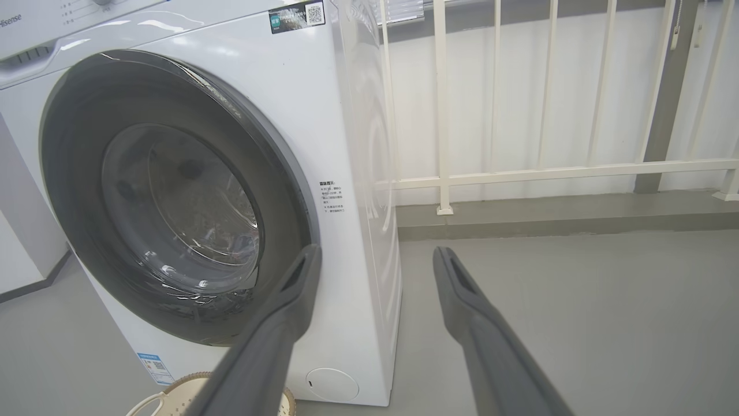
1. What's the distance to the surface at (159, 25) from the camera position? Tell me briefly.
The surface at (159, 25) appears at a camera distance of 14 in.
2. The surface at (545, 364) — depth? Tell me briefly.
The surface at (545, 364) has a depth from the camera of 25 in.
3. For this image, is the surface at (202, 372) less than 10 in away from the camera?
no
